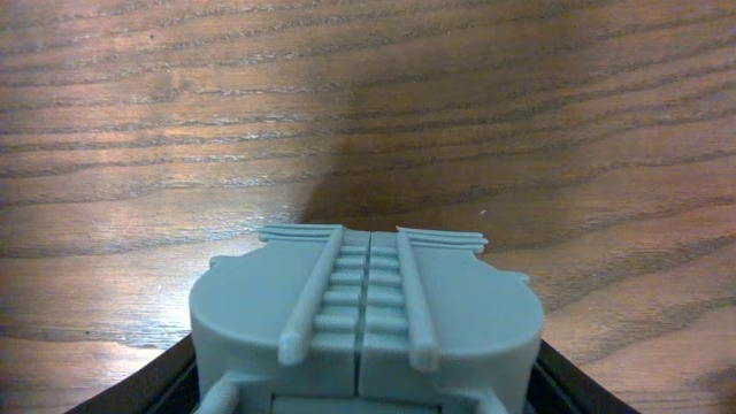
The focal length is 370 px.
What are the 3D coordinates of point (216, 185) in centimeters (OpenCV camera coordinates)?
(-4.8, -0.6, 12.1)

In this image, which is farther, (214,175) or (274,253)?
(214,175)

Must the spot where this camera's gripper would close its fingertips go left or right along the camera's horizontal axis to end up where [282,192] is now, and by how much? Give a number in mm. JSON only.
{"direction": "left", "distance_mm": 26}

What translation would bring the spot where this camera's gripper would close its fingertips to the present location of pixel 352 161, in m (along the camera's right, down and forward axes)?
(-0.004, -0.049, 0.024)

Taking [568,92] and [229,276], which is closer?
[229,276]

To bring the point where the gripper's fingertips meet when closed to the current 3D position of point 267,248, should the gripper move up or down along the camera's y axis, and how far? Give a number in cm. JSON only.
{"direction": "up", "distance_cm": 2.5}

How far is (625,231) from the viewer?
4.65 inches

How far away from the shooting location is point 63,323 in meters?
0.129

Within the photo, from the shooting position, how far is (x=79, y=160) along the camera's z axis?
0.401 ft

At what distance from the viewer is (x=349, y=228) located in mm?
121

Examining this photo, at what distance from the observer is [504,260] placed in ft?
0.395

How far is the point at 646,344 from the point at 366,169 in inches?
4.29

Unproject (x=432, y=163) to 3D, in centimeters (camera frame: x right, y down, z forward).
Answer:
(2.2, -1.3, 11.8)

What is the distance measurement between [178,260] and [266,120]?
2.18 inches

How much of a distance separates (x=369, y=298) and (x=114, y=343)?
11.2cm

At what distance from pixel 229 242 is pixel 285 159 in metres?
0.033

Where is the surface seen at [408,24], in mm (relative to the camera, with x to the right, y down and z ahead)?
(14, -55, 114)

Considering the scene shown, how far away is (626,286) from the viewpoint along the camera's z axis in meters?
0.120

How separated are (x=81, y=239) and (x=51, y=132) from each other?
0.036m

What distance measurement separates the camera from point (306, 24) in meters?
0.115

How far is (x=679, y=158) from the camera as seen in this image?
115 millimetres

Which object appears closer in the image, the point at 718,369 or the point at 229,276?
the point at 229,276

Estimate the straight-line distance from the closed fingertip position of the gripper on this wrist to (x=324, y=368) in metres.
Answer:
0.042

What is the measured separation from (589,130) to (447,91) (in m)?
0.046

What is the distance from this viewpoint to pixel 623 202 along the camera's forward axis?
11.7 cm
